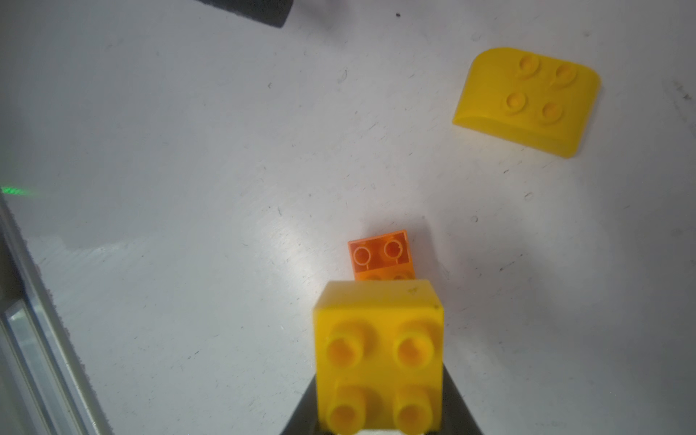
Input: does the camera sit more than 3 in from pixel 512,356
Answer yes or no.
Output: Yes
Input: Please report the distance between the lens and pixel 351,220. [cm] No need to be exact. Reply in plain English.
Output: The distance between the lens and pixel 351,220 is 15 cm.
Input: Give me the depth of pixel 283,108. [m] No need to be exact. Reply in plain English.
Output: From where the picture was taken, pixel 283,108 is about 0.15 m away.
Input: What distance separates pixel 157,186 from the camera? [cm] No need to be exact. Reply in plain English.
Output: Measured from the camera, pixel 157,186 is 17 cm away.
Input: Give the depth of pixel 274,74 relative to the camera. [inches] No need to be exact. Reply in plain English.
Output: Measured from the camera, pixel 274,74 is 6 in away.
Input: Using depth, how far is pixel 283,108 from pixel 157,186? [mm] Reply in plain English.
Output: Pixel 283,108 and pixel 157,186 are 106 mm apart.
